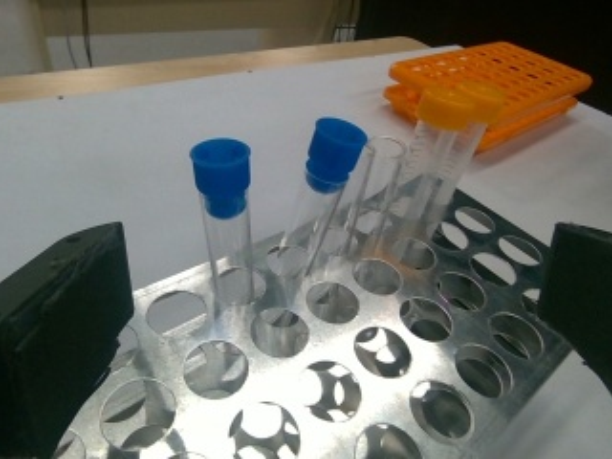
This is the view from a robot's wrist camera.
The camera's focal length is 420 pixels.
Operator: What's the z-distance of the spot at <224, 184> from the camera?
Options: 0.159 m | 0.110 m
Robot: 0.110 m
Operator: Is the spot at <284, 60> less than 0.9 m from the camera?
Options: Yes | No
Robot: Yes
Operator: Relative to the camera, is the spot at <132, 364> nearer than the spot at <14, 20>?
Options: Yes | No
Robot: Yes
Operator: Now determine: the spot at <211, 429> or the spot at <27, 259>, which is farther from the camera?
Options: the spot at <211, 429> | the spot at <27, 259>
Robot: the spot at <27, 259>
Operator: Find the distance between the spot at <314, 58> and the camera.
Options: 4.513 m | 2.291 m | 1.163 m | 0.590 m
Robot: 0.590 m
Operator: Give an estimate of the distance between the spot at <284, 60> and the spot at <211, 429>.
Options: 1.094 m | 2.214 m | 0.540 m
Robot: 0.540 m
